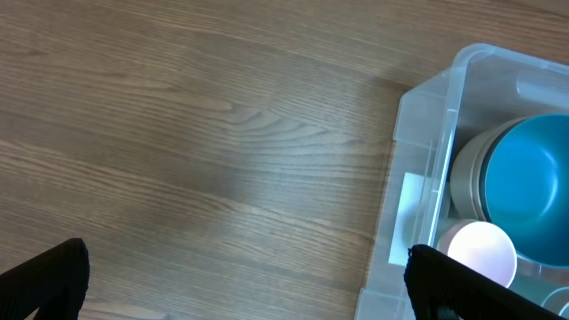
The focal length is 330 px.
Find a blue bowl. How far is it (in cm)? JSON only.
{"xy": [525, 184], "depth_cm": 41.8}
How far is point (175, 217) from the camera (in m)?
0.422
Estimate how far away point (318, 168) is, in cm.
43.8
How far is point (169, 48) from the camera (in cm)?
43.4
